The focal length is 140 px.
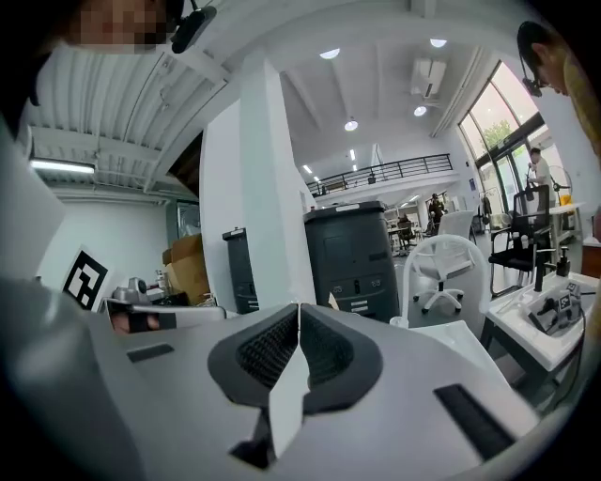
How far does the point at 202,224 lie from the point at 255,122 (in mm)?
1020

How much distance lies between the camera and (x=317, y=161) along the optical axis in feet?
18.691

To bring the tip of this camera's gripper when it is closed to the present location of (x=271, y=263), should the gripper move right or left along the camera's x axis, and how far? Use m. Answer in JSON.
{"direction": "left", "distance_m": 0.119}

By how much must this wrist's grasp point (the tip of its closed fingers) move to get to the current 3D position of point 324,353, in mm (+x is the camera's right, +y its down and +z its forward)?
(21, 21, -32)

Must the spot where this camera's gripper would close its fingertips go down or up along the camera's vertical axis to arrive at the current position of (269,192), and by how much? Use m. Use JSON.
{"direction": "up", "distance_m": 0.243}

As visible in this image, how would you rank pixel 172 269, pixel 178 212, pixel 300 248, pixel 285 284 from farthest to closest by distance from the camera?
1. pixel 178 212
2. pixel 172 269
3. pixel 300 248
4. pixel 285 284

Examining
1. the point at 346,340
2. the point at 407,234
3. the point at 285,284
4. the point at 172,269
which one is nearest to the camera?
the point at 346,340

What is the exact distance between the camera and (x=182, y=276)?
3.527ft

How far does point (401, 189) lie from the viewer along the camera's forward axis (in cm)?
459.0

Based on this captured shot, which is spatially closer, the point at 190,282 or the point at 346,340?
the point at 346,340

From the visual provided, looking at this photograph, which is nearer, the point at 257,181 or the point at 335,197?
the point at 257,181

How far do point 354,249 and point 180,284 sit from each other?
4.886 ft

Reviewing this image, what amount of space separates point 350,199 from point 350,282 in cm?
524.0

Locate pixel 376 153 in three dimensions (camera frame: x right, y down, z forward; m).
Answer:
(3.072, -3.462, 5.012)

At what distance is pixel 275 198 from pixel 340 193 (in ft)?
17.823

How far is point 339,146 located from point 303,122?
1.693m

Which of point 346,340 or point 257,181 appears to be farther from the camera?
point 257,181

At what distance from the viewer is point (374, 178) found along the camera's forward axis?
5176 mm

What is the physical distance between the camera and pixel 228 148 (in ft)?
4.558

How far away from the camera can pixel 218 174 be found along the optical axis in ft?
4.226

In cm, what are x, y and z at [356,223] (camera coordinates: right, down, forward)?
(30.7, -7.9, 77.1)

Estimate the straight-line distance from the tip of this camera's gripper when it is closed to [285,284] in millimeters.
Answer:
481

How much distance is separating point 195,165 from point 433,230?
6651 mm

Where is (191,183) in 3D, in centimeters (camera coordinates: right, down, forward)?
(-211.9, -102.3, 222.5)

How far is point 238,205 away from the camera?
4.722 ft

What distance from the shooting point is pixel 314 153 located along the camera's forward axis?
18.052ft

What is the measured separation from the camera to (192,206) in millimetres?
1782
